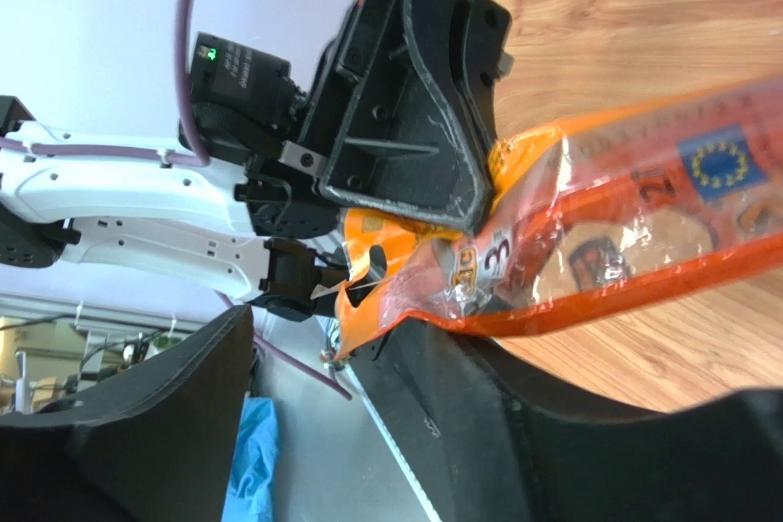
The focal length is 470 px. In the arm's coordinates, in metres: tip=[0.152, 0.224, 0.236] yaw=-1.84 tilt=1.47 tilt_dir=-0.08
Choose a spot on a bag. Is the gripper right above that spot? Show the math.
Bag: at (639, 243)
Spot straight below the gripper: (716, 384)
Gap right in the image ≈ 0.079 m (measured parallel to the ground, though from here the point appears left of the landing spot)
Gap up in the image ≈ -0.006 m (measured parallel to the ground, though from here the point appears above the landing spot)
Image right, in the arm's axes = (cos(yaw), sin(yaw)) = (cos(-1.84), sin(-1.84)) = (-0.266, -0.964)
Image up, in the arm's axes = (-sin(yaw), cos(yaw)) = (0.964, -0.266)
Move = gap right × image right + gap up × image up = 0.079 × (-0.266, -0.964) + (-0.006) × (0.964, -0.266) = (-0.027, -0.075) m
New position = tip + move = (0.152, 0.224) + (-0.027, -0.075) = (0.125, 0.149) m
Length of the move = √((-0.027)² + (-0.075)²) = 0.080 m
Lined up (within 0.02 m)? 0.080 ≥ 0.02, so no
